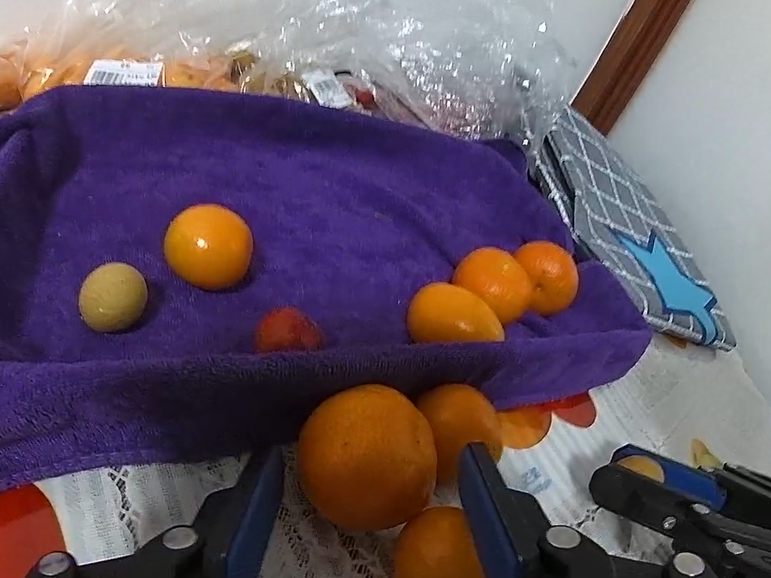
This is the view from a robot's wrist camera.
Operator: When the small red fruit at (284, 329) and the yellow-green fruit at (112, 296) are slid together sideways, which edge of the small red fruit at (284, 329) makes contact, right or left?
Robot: Left.
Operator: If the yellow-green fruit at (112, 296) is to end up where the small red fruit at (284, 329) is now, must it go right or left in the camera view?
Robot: Right.
